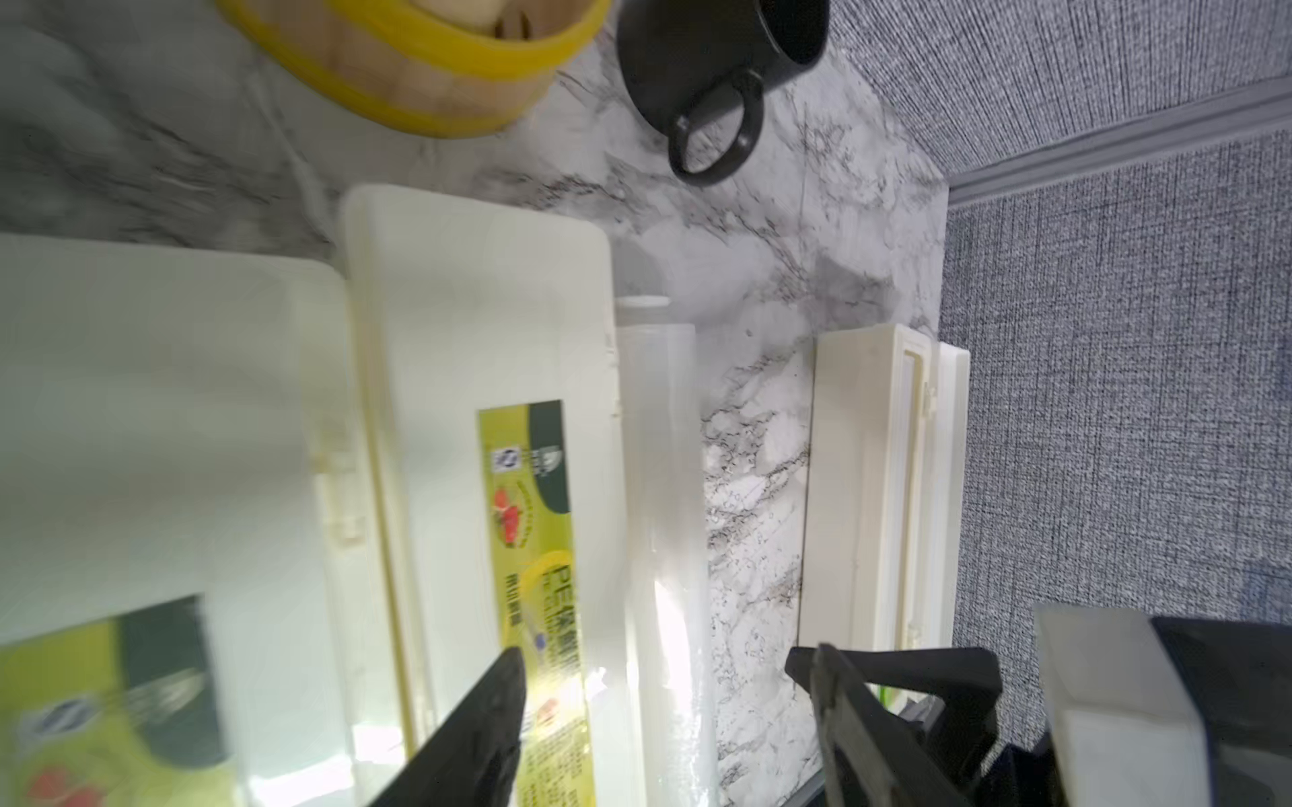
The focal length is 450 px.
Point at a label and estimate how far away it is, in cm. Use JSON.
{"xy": [522, 435], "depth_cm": 14.8}
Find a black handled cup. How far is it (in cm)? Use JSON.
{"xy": [706, 54], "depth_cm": 23.2}
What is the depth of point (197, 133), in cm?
15.6
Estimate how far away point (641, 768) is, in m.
0.200
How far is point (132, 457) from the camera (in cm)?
9.2
